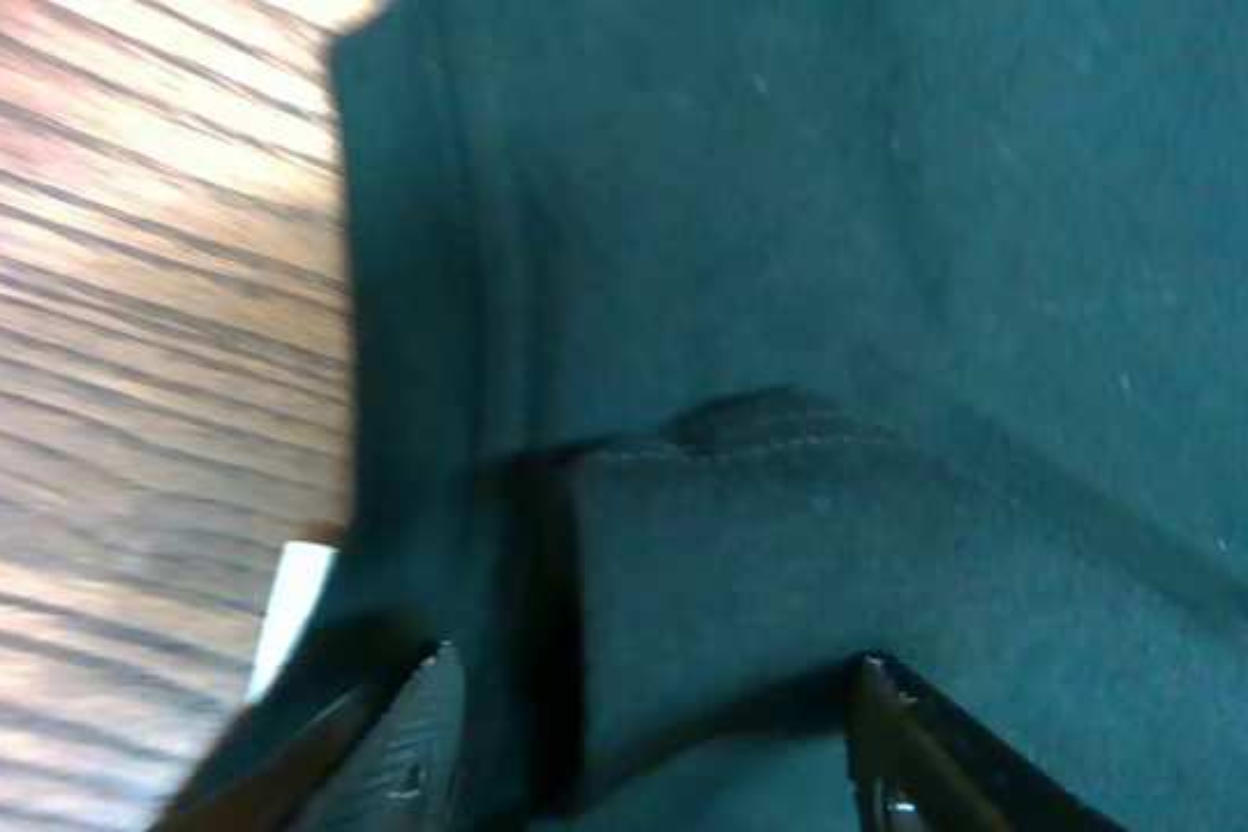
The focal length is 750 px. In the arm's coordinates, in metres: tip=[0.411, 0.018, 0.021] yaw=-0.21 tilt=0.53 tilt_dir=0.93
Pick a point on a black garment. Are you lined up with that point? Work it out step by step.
Black garment: pixel (1011, 218)
Where the gripper would land: (624, 644)
Gap right in the picture ~ 0.070 m
Gap up in the picture ~ 0.071 m
Picture right, in the arm's axes = (cos(yaw), sin(yaw)) = (cos(-0.21), sin(-0.21)) = (0.978, -0.208)
Picture up, in the arm's axes = (-sin(yaw), cos(yaw)) = (0.208, 0.978)
Move = gap right * picture right + gap up * picture up = 0.070 * (0.978, -0.208) + 0.071 * (0.208, 0.978) = (0.083, 0.055) m
Goal = tip + move = (0.411, 0.018) + (0.083, 0.055) = (0.494, 0.073) m
Distance to move = sqrt(0.083**2 + 0.055**2) = 0.100 m
Lined up (within 0.02 m)? 0.100 >= 0.02, so no
